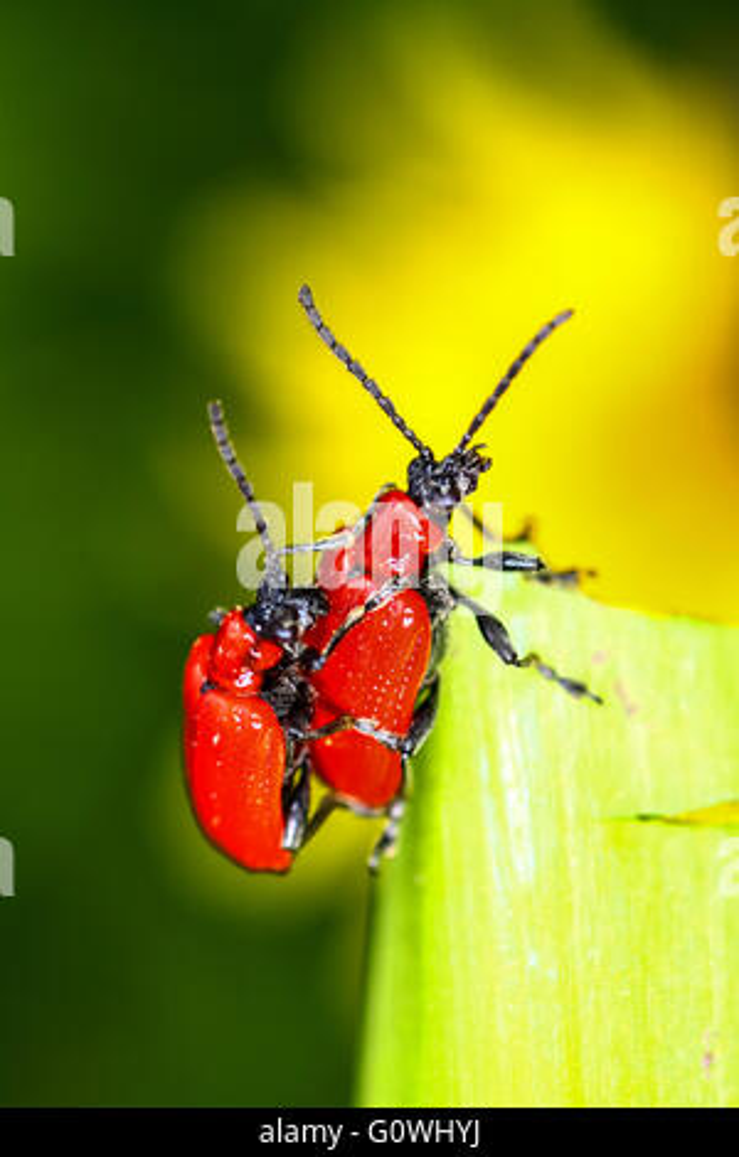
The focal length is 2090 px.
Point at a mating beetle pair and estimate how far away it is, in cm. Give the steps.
Position in the image: (338, 656)
Edges: (235, 857), (560, 316)
Span in pixels = √((560 - 235)² + (857 - 316)²) = 631 px
Physical span ≈ 1.3 cm
Distance from the camera = focal length · physical span / span in pixels = 2090 · 1.3 / 631 = 4.3 cm
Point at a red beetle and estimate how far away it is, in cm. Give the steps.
Position in the image: (402, 606)
Edges: (383, 848), (545, 326)
Span in pixels = √((545 - 383)² + (848 - 326)²) = 547 px
Physical span ≈ 1.1 cm
Distance from the camera = focal length · physical span / span in pixels = 2090 · 1.1 / 547 = 4.2 cm
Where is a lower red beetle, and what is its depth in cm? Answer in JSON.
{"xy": [250, 712], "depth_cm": 4.4}
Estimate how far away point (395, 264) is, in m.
0.054
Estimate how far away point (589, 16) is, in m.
0.055
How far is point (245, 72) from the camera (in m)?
0.051
